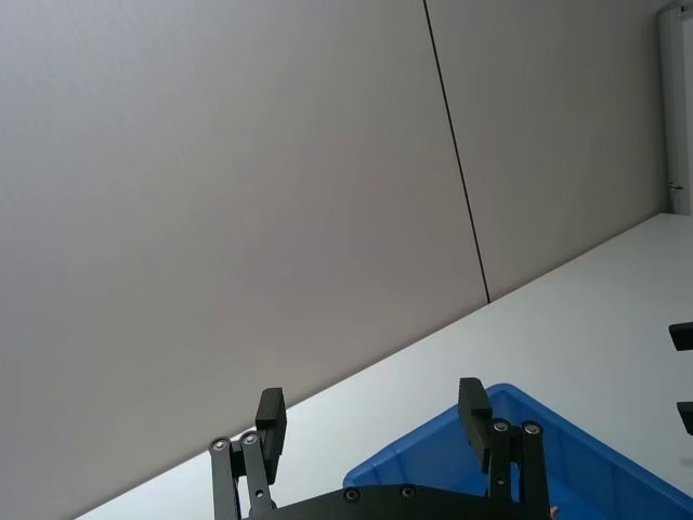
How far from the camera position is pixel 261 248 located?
536mm

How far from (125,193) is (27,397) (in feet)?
0.805

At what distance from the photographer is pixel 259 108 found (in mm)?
506

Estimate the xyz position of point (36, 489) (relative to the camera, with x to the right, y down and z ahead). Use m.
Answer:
(-0.352, 0.266, 0.478)

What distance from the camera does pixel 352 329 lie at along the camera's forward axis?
607mm

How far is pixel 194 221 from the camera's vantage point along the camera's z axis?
0.500 metres

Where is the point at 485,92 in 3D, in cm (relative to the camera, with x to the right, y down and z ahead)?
(20.1, -23.5, 62.0)

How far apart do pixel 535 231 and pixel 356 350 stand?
359 mm

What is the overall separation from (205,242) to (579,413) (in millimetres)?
448

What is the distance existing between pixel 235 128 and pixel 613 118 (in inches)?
24.86

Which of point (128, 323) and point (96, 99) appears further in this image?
point (128, 323)

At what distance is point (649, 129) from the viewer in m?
0.758

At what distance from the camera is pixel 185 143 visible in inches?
18.97

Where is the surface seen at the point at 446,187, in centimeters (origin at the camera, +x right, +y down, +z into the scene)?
(14.4, -9.6, 62.7)

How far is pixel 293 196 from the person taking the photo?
1.774 feet

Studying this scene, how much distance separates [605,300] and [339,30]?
0.513 meters

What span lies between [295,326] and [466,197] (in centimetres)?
31.7

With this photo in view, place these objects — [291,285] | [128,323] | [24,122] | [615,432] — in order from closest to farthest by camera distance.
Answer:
[615,432] → [24,122] → [128,323] → [291,285]

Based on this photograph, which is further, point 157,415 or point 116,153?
point 157,415

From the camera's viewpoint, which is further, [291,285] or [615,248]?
[615,248]

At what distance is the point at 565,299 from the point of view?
63.0 cm

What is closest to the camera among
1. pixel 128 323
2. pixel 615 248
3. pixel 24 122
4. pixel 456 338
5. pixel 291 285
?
pixel 24 122

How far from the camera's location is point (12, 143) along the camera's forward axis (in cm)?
42.0
